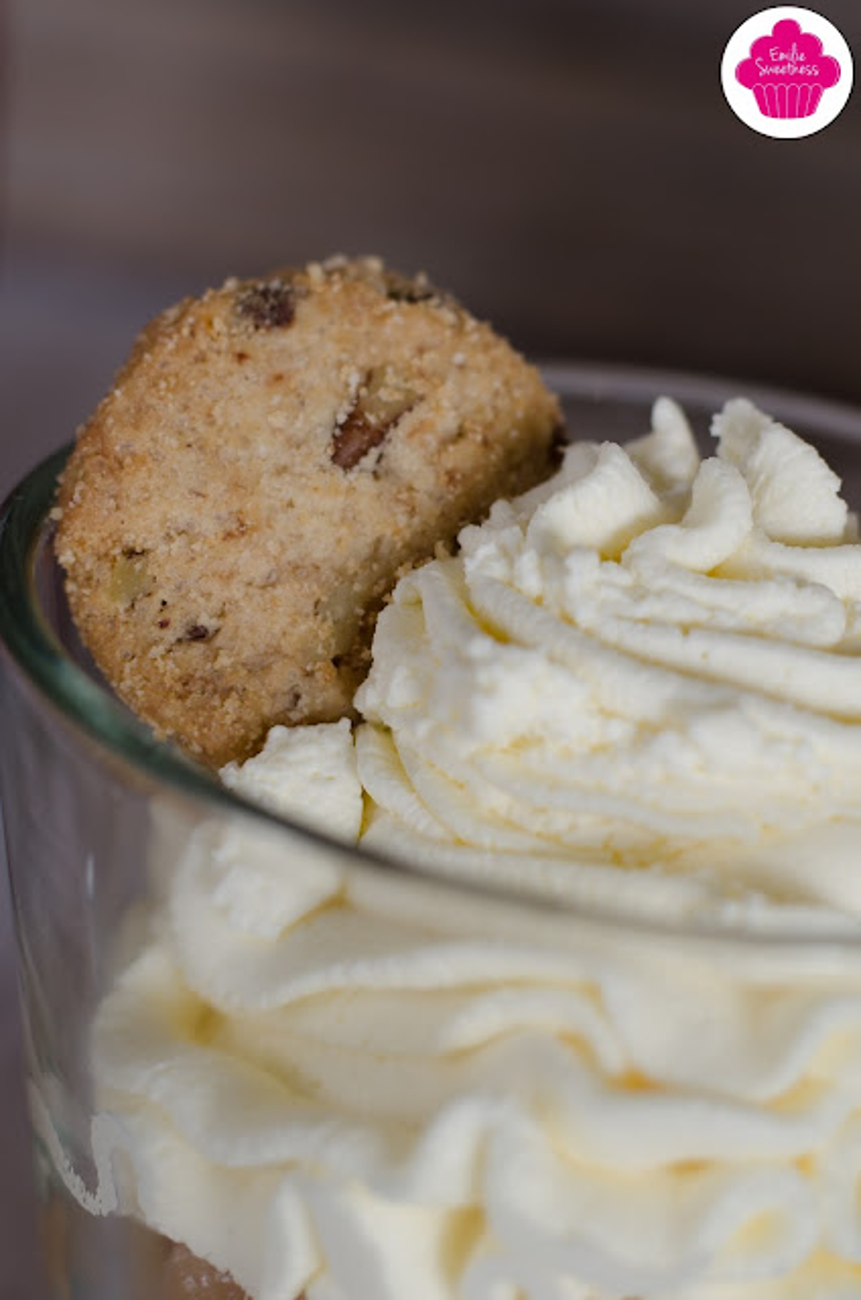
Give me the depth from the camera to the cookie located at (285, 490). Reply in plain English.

The distance from the camera to the cookie located at (285, 490) is 8.6 inches.

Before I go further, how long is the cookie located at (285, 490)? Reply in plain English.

The longest measurement of the cookie located at (285, 490) is around 1.7 inches.

